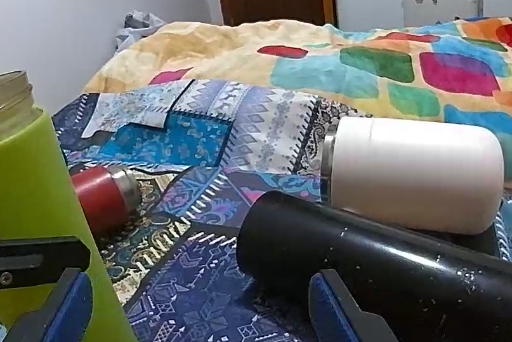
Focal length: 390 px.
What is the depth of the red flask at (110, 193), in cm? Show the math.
Physical span ≈ 5.9 cm
Opposite edges: (98, 165), (124, 226)
Span in pixels = √((124 − 98)² + (226 − 165)²) = 66 px
Distance = focal length × physical span ÷ span in pixels = 390 × 5.9 ÷ 66 = 34.9 cm
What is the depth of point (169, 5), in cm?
235.4
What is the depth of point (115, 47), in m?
1.95
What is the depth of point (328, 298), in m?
0.10
